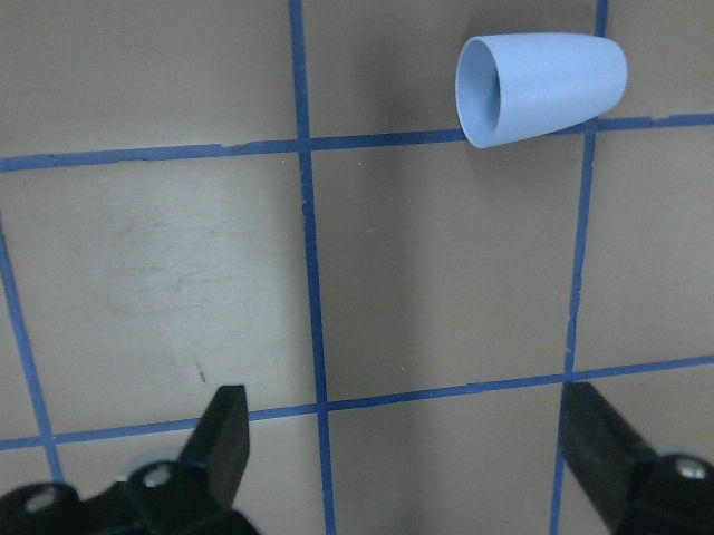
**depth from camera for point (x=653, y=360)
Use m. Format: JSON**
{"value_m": 0.520}

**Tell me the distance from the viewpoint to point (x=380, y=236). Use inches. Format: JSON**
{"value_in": 17.5}

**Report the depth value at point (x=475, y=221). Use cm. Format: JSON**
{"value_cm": 45.1}

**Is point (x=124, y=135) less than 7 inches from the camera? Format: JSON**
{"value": false}

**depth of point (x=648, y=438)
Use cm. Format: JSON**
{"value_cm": 54.9}

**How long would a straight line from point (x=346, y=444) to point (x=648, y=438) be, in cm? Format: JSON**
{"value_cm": 32.1}

